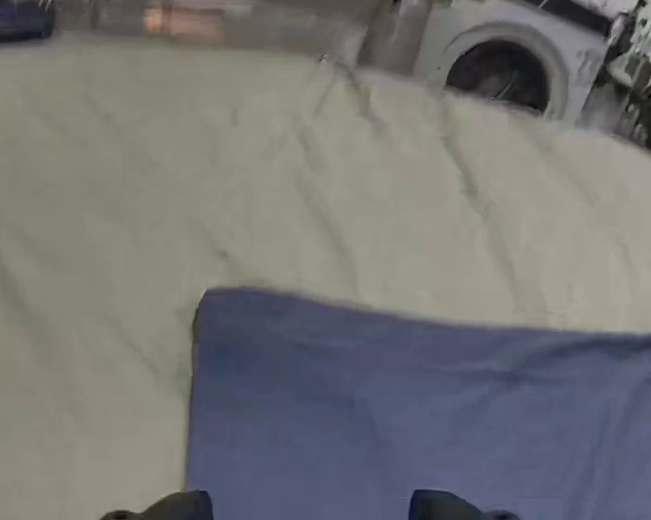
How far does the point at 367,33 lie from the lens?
1259 mm

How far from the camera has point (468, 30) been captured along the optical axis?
122.0cm

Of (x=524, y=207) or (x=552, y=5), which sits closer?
(x=524, y=207)

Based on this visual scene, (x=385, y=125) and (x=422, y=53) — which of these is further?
(x=422, y=53)

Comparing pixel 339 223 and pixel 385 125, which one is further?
pixel 385 125

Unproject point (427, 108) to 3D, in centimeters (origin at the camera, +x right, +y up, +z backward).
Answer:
(16.0, 23.7, -69.0)

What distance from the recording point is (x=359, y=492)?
0.213 meters

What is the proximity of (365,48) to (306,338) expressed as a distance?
4.015 feet

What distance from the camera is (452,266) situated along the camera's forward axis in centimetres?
37.5

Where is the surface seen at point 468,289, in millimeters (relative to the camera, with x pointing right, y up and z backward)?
(114, -23, -357)

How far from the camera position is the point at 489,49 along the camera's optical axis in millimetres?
1268

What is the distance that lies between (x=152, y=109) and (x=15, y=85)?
0.669 feet

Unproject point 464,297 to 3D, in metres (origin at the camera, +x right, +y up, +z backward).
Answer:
(0.109, -0.028, -0.349)

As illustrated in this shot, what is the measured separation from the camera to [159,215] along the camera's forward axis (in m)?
0.338

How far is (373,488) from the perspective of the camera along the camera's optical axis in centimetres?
21.6

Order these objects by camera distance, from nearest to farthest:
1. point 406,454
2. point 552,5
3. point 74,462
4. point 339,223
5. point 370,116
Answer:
point 74,462 < point 406,454 < point 339,223 < point 370,116 < point 552,5

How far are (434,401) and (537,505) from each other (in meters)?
0.090

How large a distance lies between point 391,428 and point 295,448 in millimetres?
57

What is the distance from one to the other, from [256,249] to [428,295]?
13.2 centimetres

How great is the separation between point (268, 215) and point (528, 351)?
8.92 inches

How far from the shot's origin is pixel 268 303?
29.2cm

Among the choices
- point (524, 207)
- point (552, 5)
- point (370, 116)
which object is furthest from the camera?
point (552, 5)

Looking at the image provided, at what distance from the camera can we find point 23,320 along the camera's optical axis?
236 mm
